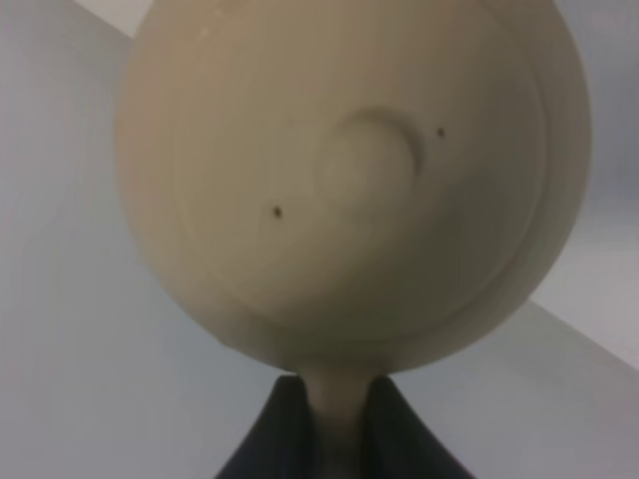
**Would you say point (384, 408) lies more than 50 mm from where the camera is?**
Yes

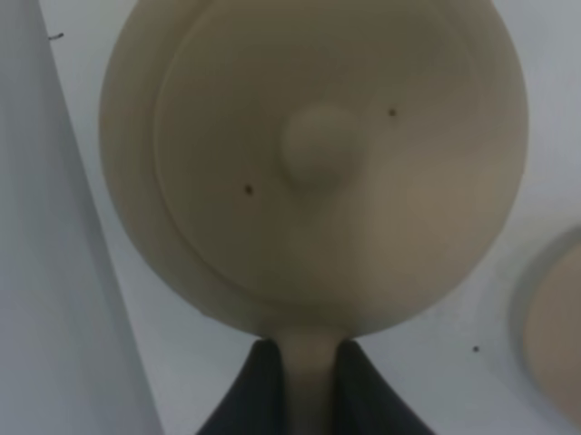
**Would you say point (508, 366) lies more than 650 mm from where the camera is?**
No

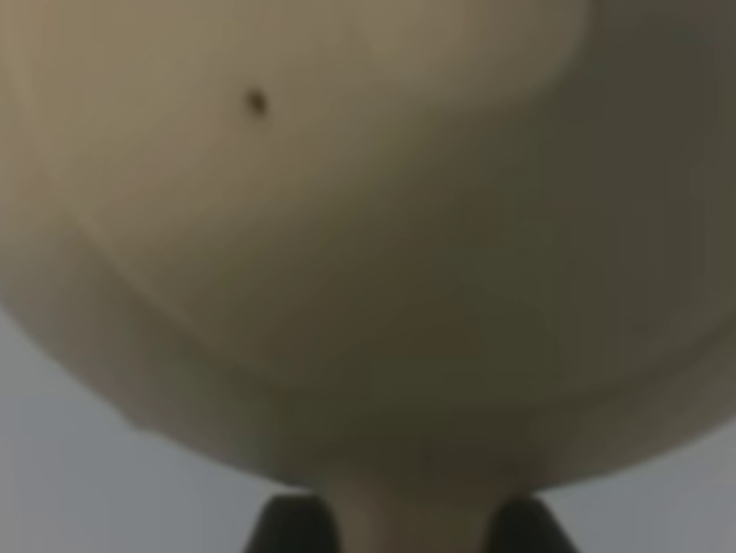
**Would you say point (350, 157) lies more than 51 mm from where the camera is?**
Yes

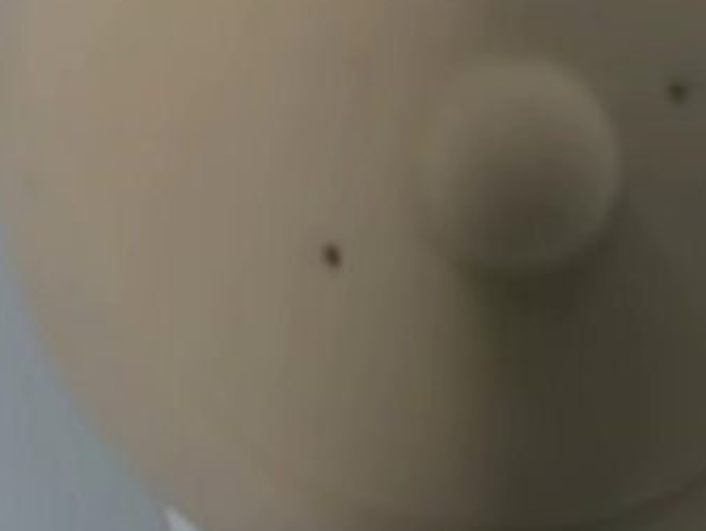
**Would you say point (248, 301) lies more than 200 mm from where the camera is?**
No

